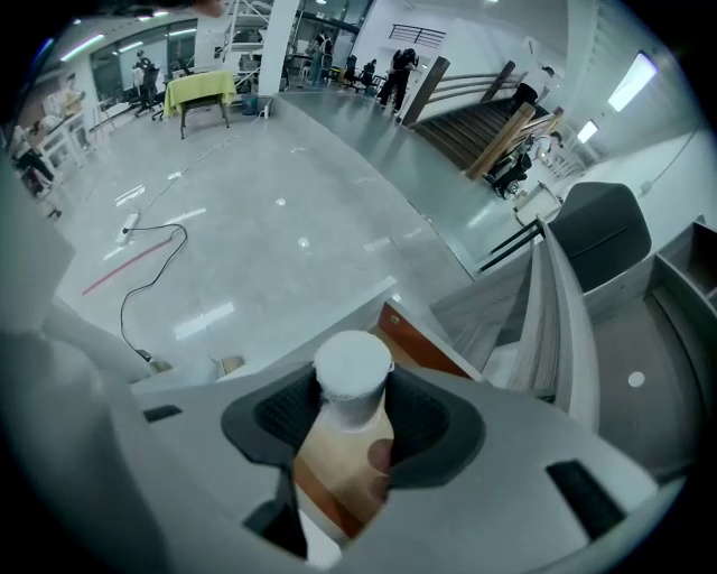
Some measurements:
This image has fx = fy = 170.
Give the depth of point (417, 252) relative to the camera. Point (417, 252) has a depth from the camera of 0.977m.
Give the depth of point (290, 166) relative to the camera. Point (290, 166) has a depth from the camera of 1.114m.
Give the depth of point (383, 251) relative to the camera. Point (383, 251) has a depth from the camera of 1.011m.
Give the depth of point (325, 136) relative to the camera. Point (325, 136) has a depth from the camera of 1.123m.
Give the depth of point (497, 280) relative to the camera. Point (497, 280) has a depth from the camera of 0.580m.
Give the depth of point (359, 275) relative to the camera. Point (359, 275) has a depth from the camera of 0.877m.
How long would a straight line from point (383, 251) to point (417, 252) be? The straight-line distance between point (383, 251) and point (417, 252) is 0.204m.
